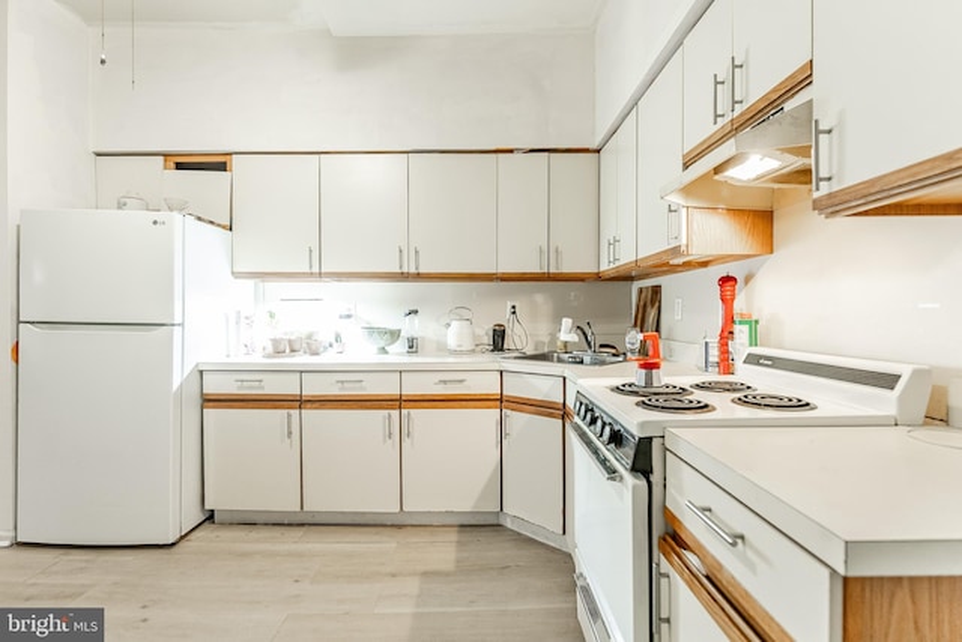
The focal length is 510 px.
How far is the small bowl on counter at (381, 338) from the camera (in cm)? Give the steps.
Opposite edges: (362, 333), (401, 333)
True span ≈ 23.5 cm
Span in pixels = 401 - 362 = 39 px
Distance from the camera = focal length × true span / span in pixels = 510 × 23.5 / 39 = 307.3 cm
